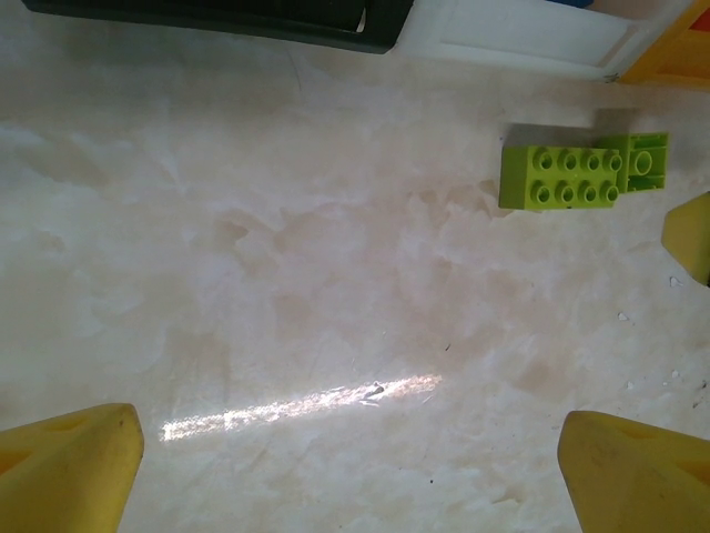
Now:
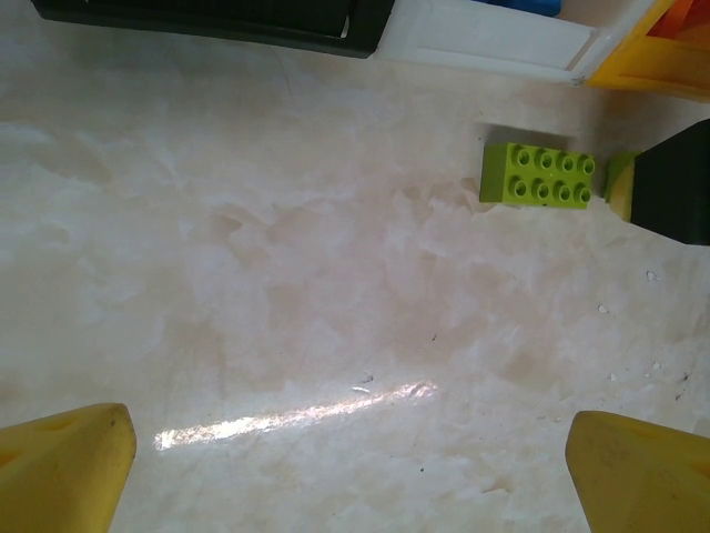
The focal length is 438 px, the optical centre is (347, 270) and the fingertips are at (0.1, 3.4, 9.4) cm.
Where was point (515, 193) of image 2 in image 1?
[538, 199]
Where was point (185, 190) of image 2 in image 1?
[188, 195]
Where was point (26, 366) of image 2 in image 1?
[22, 380]
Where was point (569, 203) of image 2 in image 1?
[595, 204]
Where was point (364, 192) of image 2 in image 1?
[378, 196]
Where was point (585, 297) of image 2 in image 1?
[605, 303]
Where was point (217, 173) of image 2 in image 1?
[222, 177]
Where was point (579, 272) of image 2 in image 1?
[600, 278]
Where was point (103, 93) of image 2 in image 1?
[99, 91]
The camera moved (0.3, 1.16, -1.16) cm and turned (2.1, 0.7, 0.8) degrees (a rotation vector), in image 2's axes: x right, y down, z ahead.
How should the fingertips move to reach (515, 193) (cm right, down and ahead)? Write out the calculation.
Same point in image 1: (538, 199)
Lens distortion: small
With the camera's turn undone = (538, 199) rotated by (-2.1, -0.7, -0.8) degrees = (530, 213)
Disparity in y = 213 - 193 = 20 px
Pixels from centre = 213 - 270 = -57 px
Depth = (focal length · move down - pixels from centre · move ahead) / disparity = (438 · 1.16 - (-57) · (-1.16)) / 20 = (508.08 - 66.12) / 20 = 441.96 / 20 = 22.1 cm
Right of the camera = (x - centre x) · depth / focal length = (515 - 347) · 22.1 / 438 = 8.5 cm
Down from the camera = (y - centre y) · depth / focal length = (193 - 270) · 22.1 / 438 = -3.9 cm
From the fingertips = (right, down, depth) - fingertips = (8.5, -3.9, 22.1) - (0.1, 3.4, 9.4) = (8.4, -7.3, 12.7) cm
Would closing now pinch that exact spot? no
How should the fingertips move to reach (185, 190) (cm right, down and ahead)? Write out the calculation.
Same point in image 1: (188, 195)
Lens distortion: small
With the camera's turn undone = (188, 195) rotated by (-2.1, -0.7, -0.8) degrees = (182, 213)
Disparity in y = 213 - 190 = 23 px
Pixels from centre = 213 - 270 = -57 px
Depth = (focal length · move down - pixels from centre · move ahead) / disparity = (438 · 1.16 - (-57) · (-1.16)) / 23 = (508.08 - 66.12) / 23 = 441.96 / 23 = 19.2 cm
Right of the camera = (x - centre x) · depth / focal length = (185 - 347) · 19.2 / 438 = -7.1 cm
Down from the camera = (y - centre y) · depth / focal length = (190 - 270) · 19.2 / 438 = -3.5 cm
From the fingertips = (right, down, depth) - fingertips = (-7.1, -3.5, 19.2) - (0.1, 3.4, 9.4) = (-7.2, -6.9, 9.8) cm
Would closing now pinch that exact spot? no
